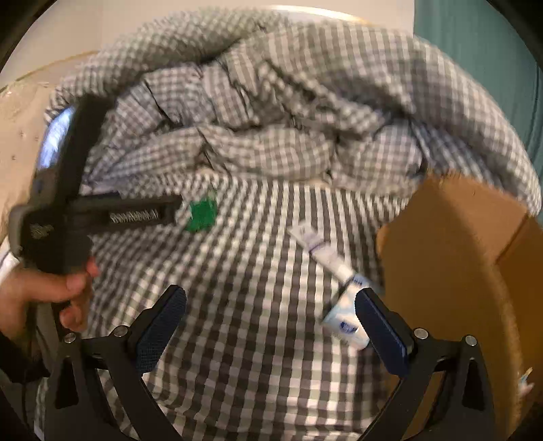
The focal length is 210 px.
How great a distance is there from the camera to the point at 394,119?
29.9 centimetres

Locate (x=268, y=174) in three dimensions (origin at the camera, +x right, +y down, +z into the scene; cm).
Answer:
(-0.5, -9.4, 36.8)

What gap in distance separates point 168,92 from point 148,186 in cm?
20.0

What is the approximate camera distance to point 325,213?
320 millimetres

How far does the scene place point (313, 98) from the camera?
292 millimetres

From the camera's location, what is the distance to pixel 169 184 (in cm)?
37.3

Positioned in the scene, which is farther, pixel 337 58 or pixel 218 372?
pixel 337 58

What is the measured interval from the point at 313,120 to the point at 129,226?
1.034ft

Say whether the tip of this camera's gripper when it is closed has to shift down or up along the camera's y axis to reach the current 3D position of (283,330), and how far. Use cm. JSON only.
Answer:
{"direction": "down", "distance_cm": 6.6}

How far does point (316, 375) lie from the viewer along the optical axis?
0.156 meters

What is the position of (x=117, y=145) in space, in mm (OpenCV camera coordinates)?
(-328, -175, 331)

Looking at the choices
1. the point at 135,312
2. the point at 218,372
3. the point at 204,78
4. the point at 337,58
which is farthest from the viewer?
the point at 204,78

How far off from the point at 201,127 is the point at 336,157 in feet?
0.868

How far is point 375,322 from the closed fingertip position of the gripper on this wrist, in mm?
67

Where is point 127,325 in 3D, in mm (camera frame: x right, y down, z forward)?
(-159, 109, 173)

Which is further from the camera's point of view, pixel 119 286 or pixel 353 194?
pixel 353 194

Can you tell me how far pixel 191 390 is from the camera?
0.441 ft

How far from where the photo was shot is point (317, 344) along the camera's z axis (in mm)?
180

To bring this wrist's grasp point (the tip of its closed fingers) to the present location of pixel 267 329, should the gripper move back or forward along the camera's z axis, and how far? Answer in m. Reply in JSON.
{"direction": "forward", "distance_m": 0.061}

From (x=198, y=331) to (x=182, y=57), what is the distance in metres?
0.468

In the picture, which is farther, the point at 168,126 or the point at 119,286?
the point at 168,126

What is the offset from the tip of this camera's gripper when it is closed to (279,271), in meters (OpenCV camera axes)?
(0.009, 0.016, 0.116)

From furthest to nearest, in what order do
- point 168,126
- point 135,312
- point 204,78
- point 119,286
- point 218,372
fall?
1. point 168,126
2. point 204,78
3. point 119,286
4. point 135,312
5. point 218,372

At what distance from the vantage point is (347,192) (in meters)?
0.361

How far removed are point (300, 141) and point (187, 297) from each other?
0.306 m

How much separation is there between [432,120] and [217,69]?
414mm

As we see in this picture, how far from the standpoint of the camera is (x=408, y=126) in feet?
0.933
